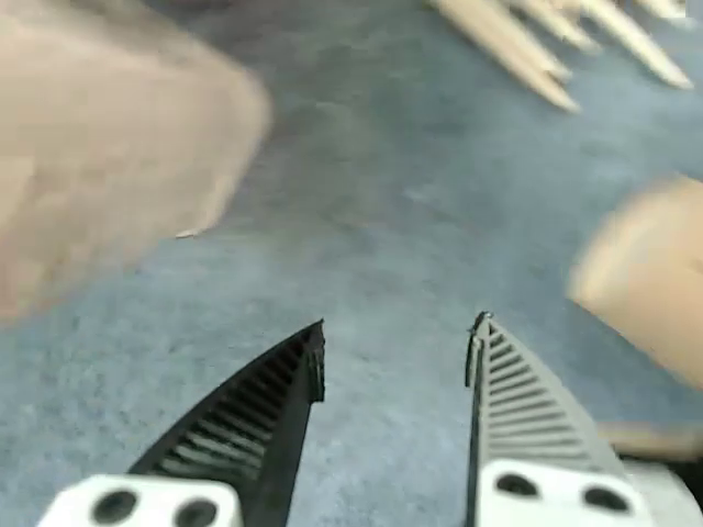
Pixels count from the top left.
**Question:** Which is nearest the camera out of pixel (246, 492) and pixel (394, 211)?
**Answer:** Pixel (246, 492).

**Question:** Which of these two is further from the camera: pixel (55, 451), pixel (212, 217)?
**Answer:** Pixel (55, 451).

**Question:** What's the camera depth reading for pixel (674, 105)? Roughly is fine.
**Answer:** 173 mm.

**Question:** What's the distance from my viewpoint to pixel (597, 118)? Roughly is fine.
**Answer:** 177 mm.

